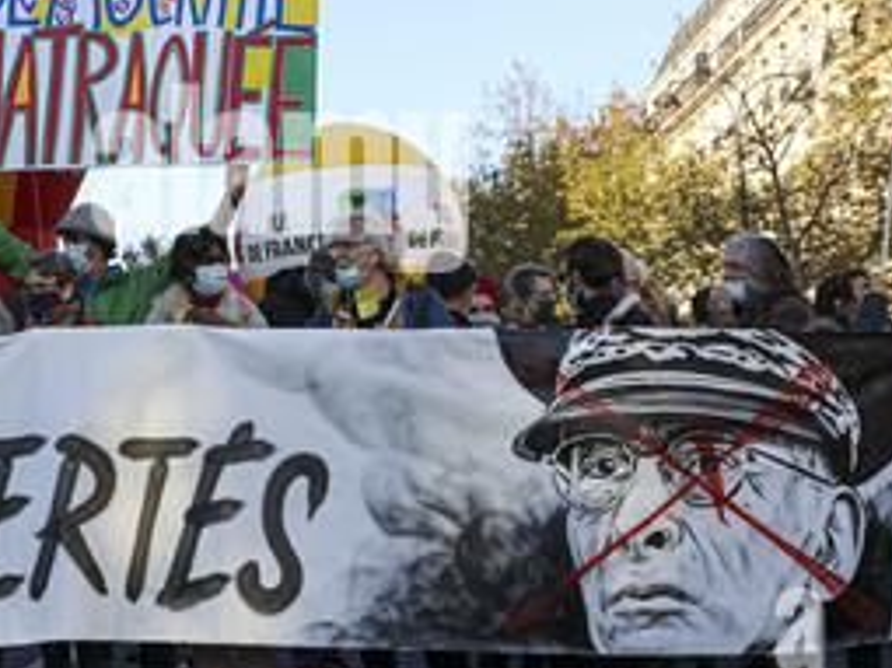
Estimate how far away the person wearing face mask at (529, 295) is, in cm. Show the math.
Edge pixels: (528, 262), (528, 327)
Actual size ~ 30.9 cm
Size in pixels = 327 - 262 = 65 px
Focal length ~ 2350 px
Distance = focal length * actual size / size in pixels = 2350 * 30.9 / 65 = 1117.2 cm
